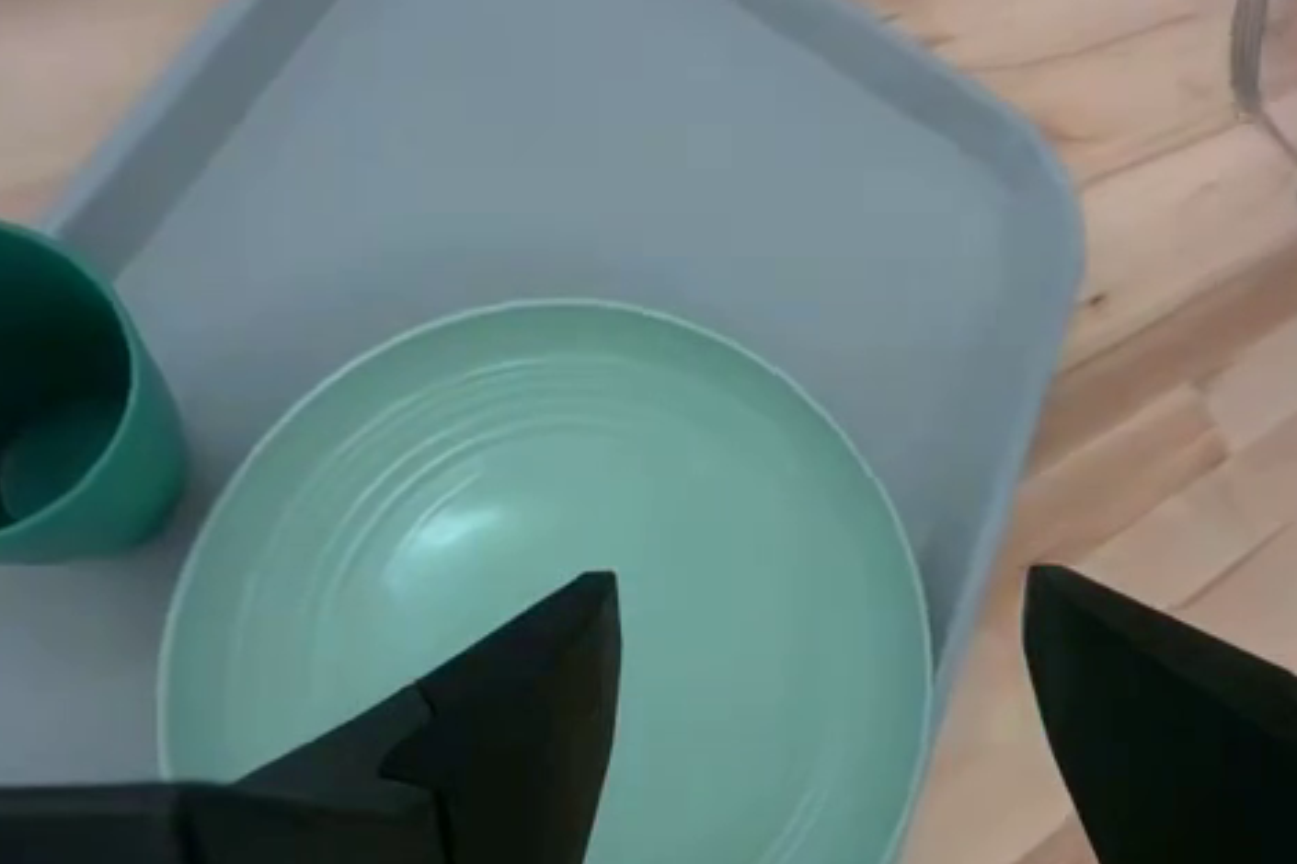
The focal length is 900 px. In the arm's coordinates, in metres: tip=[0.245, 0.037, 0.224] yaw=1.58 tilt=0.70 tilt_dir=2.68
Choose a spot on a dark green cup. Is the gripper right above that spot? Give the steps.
Dark green cup: at (17, 445)
Spot straight below the gripper: (534, 664)
Offset right in the picture ≈ -0.167 m
Offset up in the picture ≈ 0.066 m
Picture right, in the arm's axes = (cos(yaw), sin(yaw)) = (cos(1.58), sin(1.58)) = (-0.009, 1.000)
Picture up, in the arm's axes = (-sin(yaw), cos(yaw)) = (-1.000, -0.009)
Move = offset right × picture right + offset up × picture up = -0.167 × (-0.009, 1.000) + 0.066 × (-1.000, -0.009) = (-0.064, -0.168) m
New position = tip + move = (0.245, 0.037) + (-0.064, -0.168) = (0.181, -0.131) m
Distance to move = √((-0.064)² + (-0.168)²) = 0.180 m
Lined up (within 0.02 m)? 0.180 ≥ 0.02, so no
